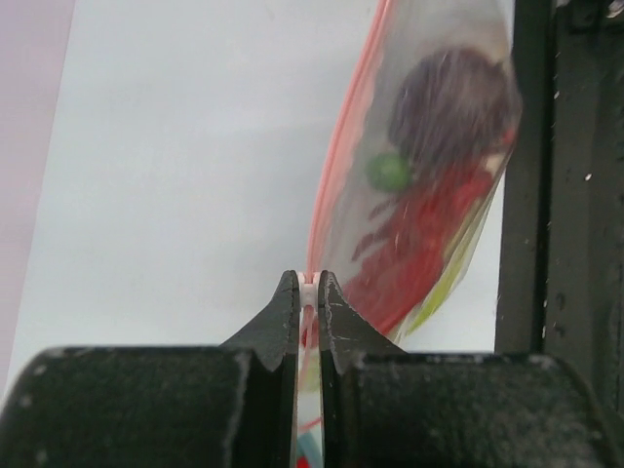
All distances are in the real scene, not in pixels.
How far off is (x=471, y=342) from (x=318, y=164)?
26.1cm

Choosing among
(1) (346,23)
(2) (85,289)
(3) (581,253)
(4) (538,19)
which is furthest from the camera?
(2) (85,289)

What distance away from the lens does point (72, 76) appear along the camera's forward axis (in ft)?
2.10

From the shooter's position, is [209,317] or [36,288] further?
[36,288]

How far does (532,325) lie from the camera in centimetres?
36.2

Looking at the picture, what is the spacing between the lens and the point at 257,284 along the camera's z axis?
0.47 m

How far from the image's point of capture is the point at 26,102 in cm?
59.7

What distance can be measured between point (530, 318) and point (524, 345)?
0.089 feet

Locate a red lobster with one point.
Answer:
(419, 244)

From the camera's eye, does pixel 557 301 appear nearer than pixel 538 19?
Yes

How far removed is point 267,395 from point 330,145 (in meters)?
0.43

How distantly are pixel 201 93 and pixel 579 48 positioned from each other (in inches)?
17.96

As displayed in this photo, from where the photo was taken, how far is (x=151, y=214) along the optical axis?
538 mm

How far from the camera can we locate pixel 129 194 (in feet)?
1.83

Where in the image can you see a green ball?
(390, 173)

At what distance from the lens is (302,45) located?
0.49m

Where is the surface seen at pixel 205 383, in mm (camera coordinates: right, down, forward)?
(-9, 13, 32)

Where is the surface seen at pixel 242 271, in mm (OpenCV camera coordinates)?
(-91, 52, 476)

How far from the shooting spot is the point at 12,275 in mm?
593
